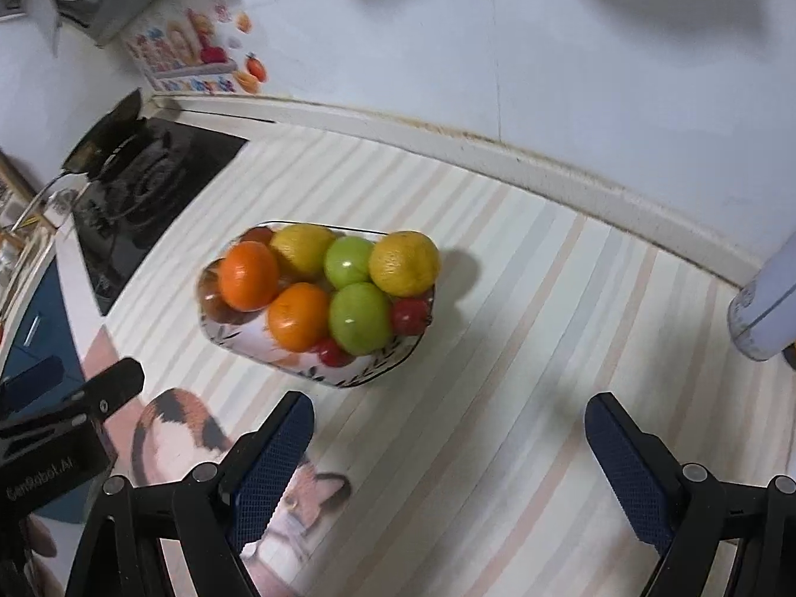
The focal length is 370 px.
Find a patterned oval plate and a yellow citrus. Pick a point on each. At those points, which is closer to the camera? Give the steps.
Patterned oval plate: at (248, 340), depth ≈ 33.2 cm
Yellow citrus: at (406, 260), depth ≈ 28.2 cm
Comparison: 28.2 < 33.2
Closer: yellow citrus
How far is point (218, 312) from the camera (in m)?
0.314
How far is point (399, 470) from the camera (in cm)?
27.4
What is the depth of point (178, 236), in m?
0.449
